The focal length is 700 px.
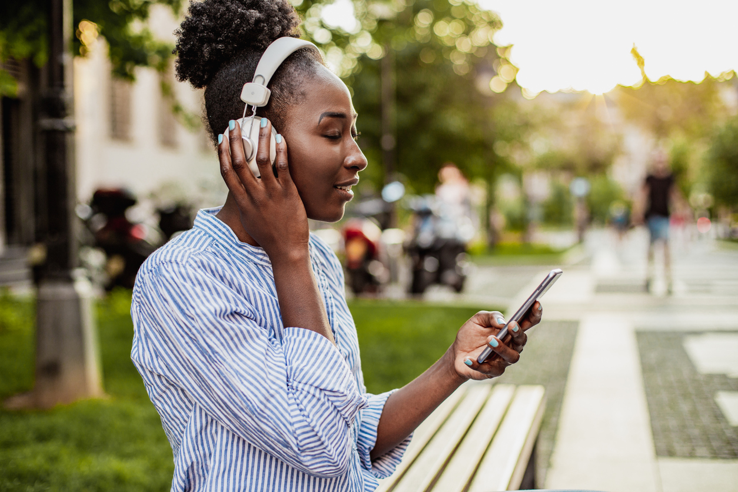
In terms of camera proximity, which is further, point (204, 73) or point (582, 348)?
point (582, 348)

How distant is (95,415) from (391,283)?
815 cm

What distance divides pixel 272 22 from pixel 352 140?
31 centimetres

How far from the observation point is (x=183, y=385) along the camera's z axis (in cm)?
124

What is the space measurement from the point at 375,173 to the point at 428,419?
2091 cm

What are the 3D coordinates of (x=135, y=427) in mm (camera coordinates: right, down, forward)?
(-1343, 1042, 4039)

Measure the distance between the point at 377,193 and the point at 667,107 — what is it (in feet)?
95.0

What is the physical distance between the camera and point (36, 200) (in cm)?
532

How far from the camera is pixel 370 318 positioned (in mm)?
7887

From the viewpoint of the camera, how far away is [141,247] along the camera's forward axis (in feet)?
31.8

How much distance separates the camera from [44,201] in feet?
15.0

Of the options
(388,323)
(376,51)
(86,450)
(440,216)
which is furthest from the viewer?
(376,51)

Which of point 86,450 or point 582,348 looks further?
point 582,348

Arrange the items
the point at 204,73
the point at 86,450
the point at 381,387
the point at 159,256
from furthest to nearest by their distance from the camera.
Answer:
the point at 381,387 > the point at 86,450 > the point at 204,73 > the point at 159,256

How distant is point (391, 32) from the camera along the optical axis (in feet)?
25.2

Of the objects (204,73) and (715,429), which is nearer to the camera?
(204,73)

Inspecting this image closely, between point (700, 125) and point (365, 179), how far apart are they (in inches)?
516

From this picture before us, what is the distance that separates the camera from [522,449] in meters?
2.39

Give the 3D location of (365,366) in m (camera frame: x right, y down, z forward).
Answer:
(-0.03, 0.93, 5.45)

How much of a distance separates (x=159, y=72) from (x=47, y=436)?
327 cm

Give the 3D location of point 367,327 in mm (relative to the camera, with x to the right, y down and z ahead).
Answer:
(-15, 836, 7215)

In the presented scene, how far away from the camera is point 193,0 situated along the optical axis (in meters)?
1.54

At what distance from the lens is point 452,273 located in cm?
1057
